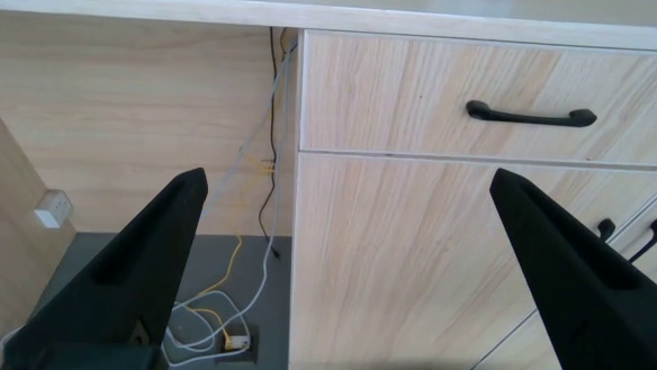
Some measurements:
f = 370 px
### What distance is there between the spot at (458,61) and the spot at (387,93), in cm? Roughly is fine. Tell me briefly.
Estimated: 6 cm.

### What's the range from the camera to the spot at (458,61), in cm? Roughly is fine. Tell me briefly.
About 32 cm.

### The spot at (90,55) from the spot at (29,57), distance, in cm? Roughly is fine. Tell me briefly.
approx 13 cm

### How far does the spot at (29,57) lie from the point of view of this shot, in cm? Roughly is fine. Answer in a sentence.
It's 84 cm away.

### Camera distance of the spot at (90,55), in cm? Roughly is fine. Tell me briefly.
About 84 cm from the camera.

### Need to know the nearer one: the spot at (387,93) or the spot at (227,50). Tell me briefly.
Looks like the spot at (387,93).

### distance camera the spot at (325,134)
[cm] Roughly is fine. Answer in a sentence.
I'd estimate 37 cm.

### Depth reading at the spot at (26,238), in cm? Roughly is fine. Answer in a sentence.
The spot at (26,238) sits about 102 cm away.

